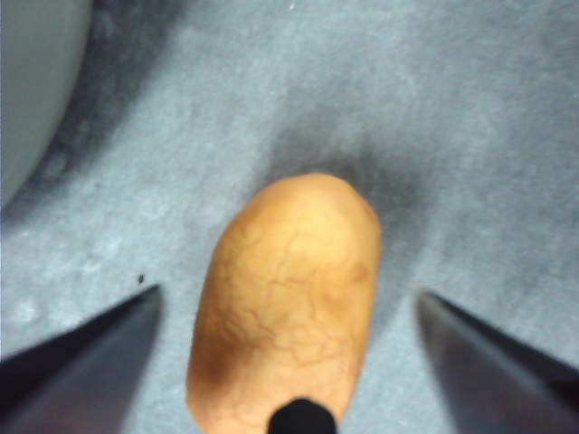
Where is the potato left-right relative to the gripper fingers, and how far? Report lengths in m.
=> left: 0.003
